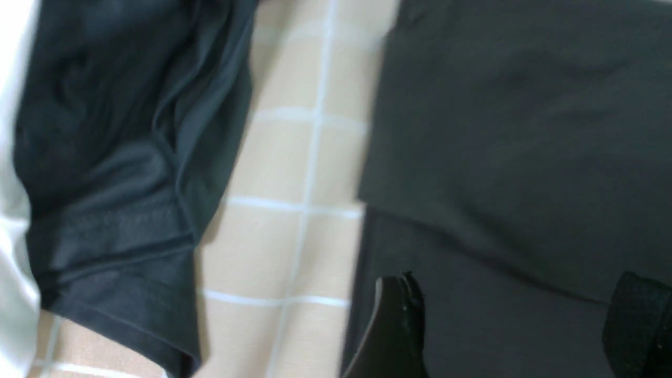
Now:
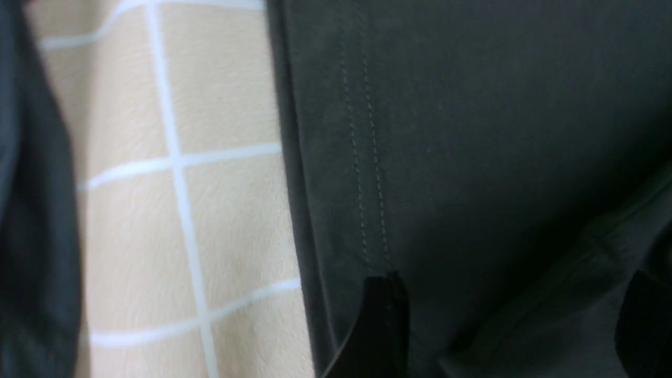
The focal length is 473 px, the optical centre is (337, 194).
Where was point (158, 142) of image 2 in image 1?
[313, 101]
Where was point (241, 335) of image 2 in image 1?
[320, 228]
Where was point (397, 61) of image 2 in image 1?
[463, 102]
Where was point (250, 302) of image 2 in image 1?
[331, 211]
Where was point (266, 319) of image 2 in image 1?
[337, 225]
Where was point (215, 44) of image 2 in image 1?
[362, 58]
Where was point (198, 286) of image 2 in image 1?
[307, 190]
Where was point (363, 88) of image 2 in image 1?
[438, 111]
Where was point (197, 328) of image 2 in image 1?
[299, 213]
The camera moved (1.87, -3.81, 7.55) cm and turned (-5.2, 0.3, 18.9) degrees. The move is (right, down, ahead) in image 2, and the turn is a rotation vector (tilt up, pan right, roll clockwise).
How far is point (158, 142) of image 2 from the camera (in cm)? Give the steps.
Match in image 1: (313, 101)
Lens distortion: small
With the camera's turn undone = (313, 101) rotated by (5.2, -0.3, -18.9) degrees = (273, 70)
Shift in x = 273 - 158 = 115 px
Pixels from centre = 273 - 337 = -64 px
Depth = (focal length × move right - pixels from centre × move ahead) / shift = (473 × 1.87 - (-64) × 7.55) / 115 = (884.51 - (-483.2)) / 115 = 1367.71 / 115 = 11.9 cm
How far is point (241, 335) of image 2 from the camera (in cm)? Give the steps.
Match in image 1: (320, 228)
Lens distortion: small
With the camera's turn undone = (320, 228) rotated by (5.2, -0.3, -18.9) degrees = (323, 190)
Shift in y = 190 - 335 = -145 px
Pixels from centre = 190 - 194 = -4 px
Depth = (focal length × move down - pixels from centre × move ahead) / shift = (473 × (-3.81) - (-4) × 7.55) / (-145) = (-1802.13 - (-30.2)) / (-145) = -1771.93 / (-145) = 12.2 cm
